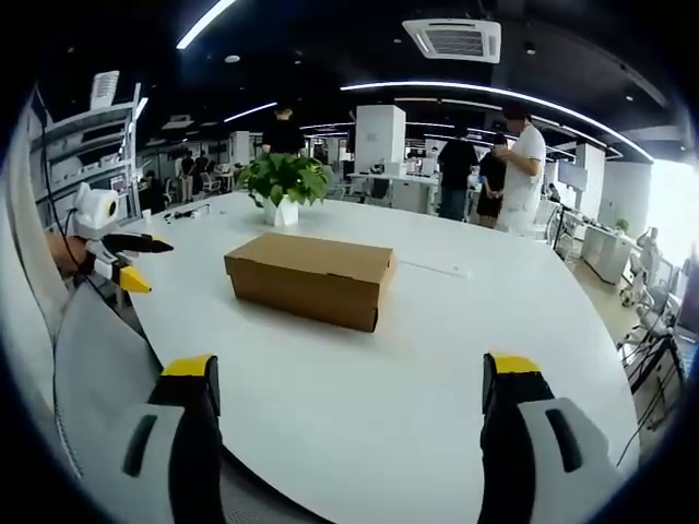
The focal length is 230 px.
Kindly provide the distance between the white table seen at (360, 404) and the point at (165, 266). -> 26.2 inches
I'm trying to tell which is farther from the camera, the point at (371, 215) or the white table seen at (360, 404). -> the point at (371, 215)
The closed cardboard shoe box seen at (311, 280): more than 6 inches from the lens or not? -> yes
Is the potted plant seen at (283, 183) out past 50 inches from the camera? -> no
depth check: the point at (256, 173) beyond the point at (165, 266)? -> yes
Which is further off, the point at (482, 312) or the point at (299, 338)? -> the point at (482, 312)
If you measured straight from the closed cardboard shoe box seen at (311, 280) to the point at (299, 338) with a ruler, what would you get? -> 3.9 inches
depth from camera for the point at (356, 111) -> 201.9 inches
